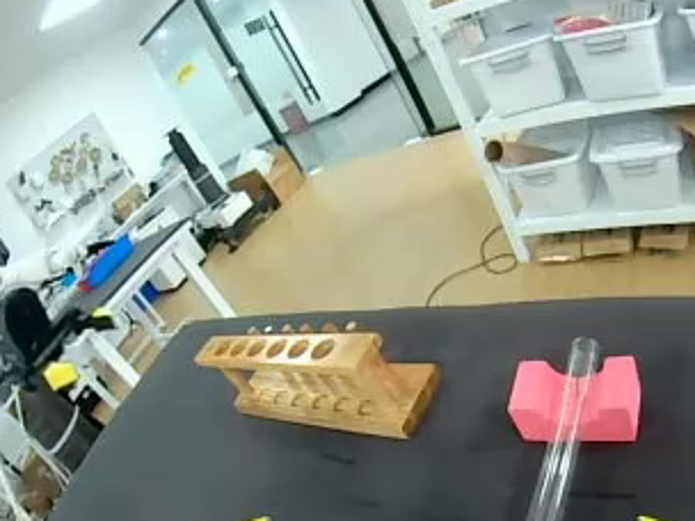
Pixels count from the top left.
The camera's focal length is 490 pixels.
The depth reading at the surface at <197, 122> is 5.2 m.
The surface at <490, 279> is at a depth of 1.8 m.
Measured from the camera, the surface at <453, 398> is 0.4 m away.
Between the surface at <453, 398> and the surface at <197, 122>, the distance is 5.4 m.
